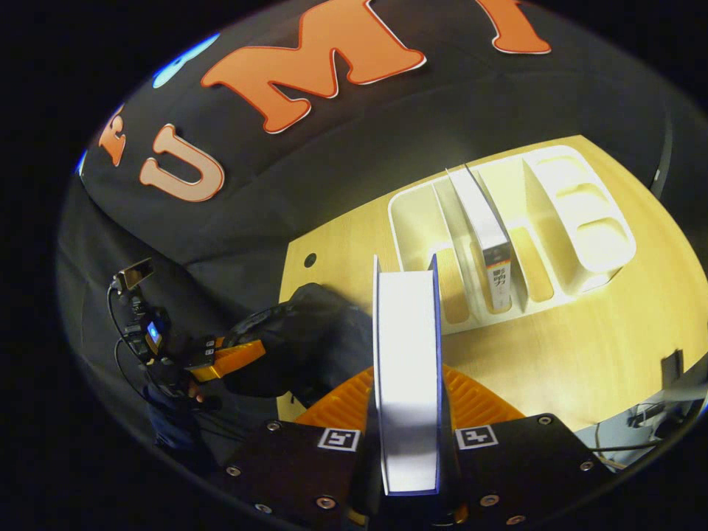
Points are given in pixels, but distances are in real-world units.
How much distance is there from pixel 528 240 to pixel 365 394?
1.435ft

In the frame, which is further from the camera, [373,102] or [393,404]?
[373,102]

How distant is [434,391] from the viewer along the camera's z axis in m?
0.099

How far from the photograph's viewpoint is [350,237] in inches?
27.16

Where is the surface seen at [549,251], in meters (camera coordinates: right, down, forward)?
(0.327, -0.030, 0.302)

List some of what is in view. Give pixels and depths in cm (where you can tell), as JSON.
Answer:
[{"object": "schoolbag", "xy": [311, 339]}, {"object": "bookshelf", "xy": [577, 221], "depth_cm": 20.3}, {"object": "standing book", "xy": [488, 236], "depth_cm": 20.3}]

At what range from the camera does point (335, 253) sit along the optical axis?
0.700m

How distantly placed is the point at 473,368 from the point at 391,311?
306 mm

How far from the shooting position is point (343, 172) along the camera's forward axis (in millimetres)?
576

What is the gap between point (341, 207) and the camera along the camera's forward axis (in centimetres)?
72.5

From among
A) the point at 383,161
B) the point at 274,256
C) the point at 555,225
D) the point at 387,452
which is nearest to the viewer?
the point at 387,452

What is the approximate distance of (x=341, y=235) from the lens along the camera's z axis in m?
0.721

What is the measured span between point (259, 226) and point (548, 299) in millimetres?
818

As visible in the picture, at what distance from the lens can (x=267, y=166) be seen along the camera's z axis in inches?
20.57

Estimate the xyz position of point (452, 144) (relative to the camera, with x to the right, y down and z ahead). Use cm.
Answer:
(22.0, -33.9, 47.0)

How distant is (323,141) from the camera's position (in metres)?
0.468

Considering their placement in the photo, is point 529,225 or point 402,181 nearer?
point 529,225
